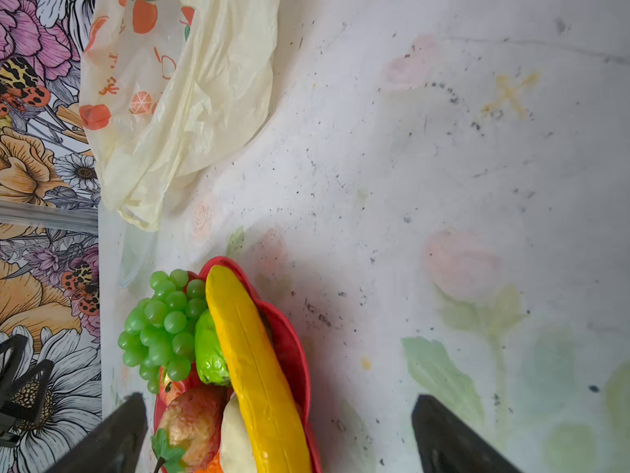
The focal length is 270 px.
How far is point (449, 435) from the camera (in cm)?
7.3
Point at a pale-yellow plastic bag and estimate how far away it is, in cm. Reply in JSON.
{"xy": [175, 99], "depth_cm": 23.9}
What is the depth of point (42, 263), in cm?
73.5
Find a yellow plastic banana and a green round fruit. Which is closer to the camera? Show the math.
Yellow plastic banana: pixel (272, 420), depth: about 15.9 cm
Green round fruit: pixel (175, 320), depth: about 23.6 cm
Comparison: 15.9 < 23.6
Answer: yellow plastic banana
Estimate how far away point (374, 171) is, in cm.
20.1
